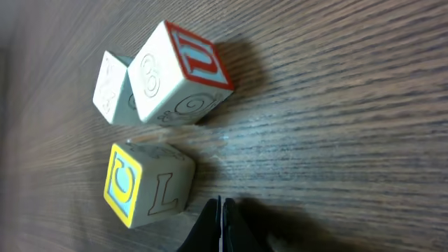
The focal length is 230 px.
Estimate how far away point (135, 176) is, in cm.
9.3
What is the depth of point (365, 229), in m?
0.07
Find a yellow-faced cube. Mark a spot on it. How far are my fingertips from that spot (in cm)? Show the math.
Where the fingertips would meet: pixel (221, 208), depth: about 9.5 cm
Yellow-faced cube: pixel (151, 169), depth: about 9.3 cm
Ahead = object depth - fingertip depth = 9.3 - 9.5 = -0.2 cm
Right of the fingertips: about -2.9 cm
Down from the fingertips: about -1.7 cm
Straight-line distance = sqrt(ahead^2 + right^2 + down^2) = sqrt((-0.2)^2 + (-2.9)^2 + (-1.7)^2) = 3.4 cm
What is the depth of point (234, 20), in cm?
10.2
